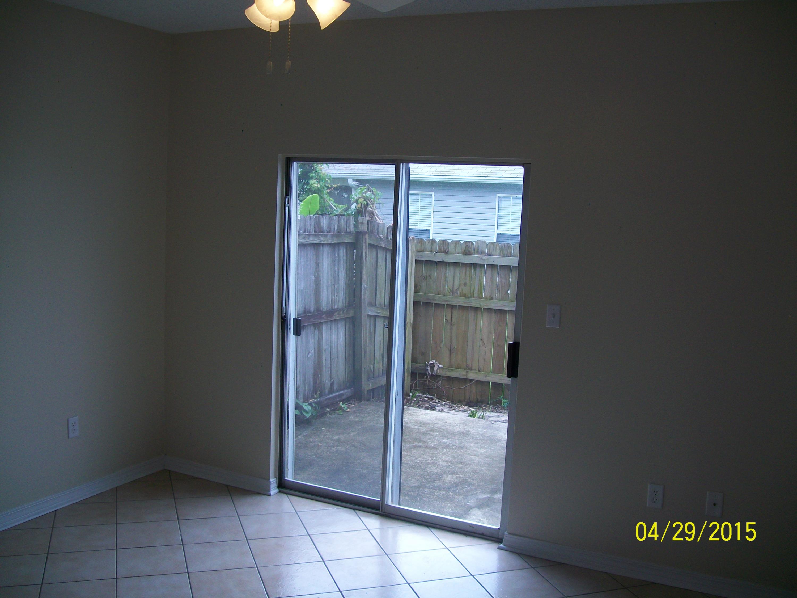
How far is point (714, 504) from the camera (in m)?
3.603
